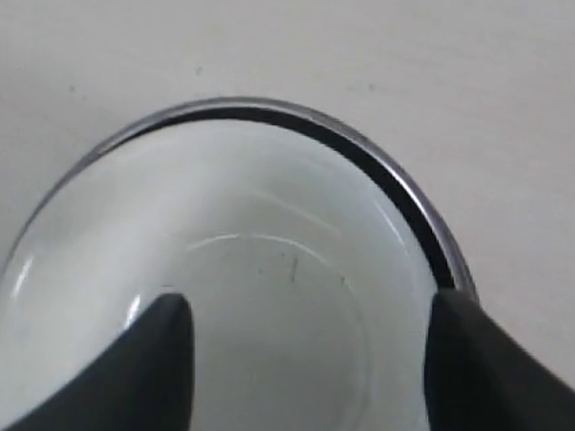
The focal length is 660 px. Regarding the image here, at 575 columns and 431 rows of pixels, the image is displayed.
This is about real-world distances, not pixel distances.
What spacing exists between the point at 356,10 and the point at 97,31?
12.8cm

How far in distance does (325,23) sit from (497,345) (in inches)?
8.21

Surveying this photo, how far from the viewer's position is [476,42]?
0.825 feet

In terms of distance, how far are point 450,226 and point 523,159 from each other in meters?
0.036

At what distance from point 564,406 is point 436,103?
0.617 feet

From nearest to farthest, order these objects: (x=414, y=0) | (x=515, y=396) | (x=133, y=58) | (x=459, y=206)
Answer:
(x=515, y=396) → (x=459, y=206) → (x=414, y=0) → (x=133, y=58)

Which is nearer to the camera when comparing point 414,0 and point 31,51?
point 414,0

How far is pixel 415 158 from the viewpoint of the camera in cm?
25.0

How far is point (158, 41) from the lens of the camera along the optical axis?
0.995 ft

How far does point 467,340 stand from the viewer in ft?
0.306

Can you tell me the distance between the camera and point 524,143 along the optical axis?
237 millimetres

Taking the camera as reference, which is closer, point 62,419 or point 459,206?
point 62,419

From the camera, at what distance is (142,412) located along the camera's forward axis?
8.5cm

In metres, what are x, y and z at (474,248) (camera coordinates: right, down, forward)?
(0.067, 0.012, 0.236)

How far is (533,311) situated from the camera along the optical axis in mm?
225

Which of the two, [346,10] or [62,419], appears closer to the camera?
[62,419]

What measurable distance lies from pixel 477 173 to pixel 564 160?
0.099 feet

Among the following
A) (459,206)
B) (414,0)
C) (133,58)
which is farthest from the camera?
(133,58)

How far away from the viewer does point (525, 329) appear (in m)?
0.225

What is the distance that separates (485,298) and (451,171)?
47 mm

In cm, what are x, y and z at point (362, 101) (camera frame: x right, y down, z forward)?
(3.0, -4.6, 26.2)

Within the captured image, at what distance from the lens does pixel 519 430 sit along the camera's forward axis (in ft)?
0.235

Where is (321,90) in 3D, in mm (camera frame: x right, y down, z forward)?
(14, -51, 269)
